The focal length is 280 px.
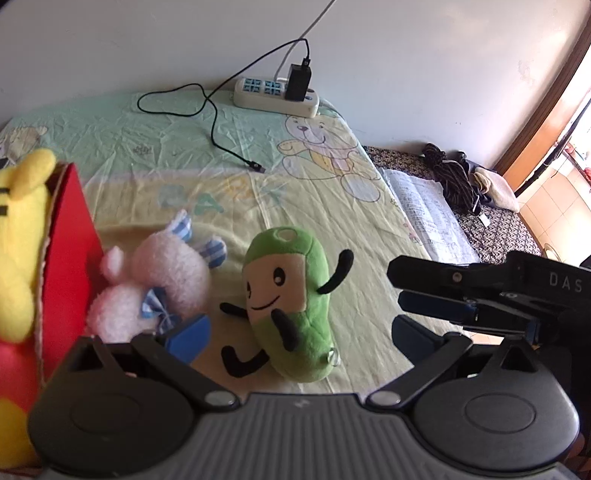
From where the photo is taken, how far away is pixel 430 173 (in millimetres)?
790

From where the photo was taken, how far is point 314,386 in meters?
0.22

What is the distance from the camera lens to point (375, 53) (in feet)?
1.75

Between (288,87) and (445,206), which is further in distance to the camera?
(445,206)

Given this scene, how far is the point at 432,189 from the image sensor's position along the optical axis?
2.341ft

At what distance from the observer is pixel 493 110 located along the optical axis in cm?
73.9

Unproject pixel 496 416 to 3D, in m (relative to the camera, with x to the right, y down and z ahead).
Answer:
(0.046, 0.040, 0.042)

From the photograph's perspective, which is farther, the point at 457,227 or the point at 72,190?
the point at 457,227

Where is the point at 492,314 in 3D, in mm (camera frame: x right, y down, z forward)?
(139, 52, 158)

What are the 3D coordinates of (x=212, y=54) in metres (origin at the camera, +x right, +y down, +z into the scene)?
(-0.167, -0.367, 0.451)

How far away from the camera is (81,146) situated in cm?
32.4

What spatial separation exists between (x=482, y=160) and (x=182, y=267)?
1.21 meters

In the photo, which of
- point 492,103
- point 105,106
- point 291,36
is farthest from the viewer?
point 492,103

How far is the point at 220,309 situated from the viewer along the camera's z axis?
24.6cm

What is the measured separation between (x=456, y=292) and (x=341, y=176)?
0.33 metres

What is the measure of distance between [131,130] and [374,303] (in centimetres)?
43.6

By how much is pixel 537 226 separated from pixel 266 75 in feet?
7.96

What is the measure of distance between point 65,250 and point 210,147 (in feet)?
0.98

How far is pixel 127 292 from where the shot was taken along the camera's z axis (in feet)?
0.55

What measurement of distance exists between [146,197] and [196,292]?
0.584 ft

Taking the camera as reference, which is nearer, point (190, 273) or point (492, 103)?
point (190, 273)

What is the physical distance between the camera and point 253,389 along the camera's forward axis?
0.21 m

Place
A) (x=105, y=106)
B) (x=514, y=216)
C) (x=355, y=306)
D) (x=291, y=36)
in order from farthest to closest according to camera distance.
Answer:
1. (x=514, y=216)
2. (x=291, y=36)
3. (x=105, y=106)
4. (x=355, y=306)
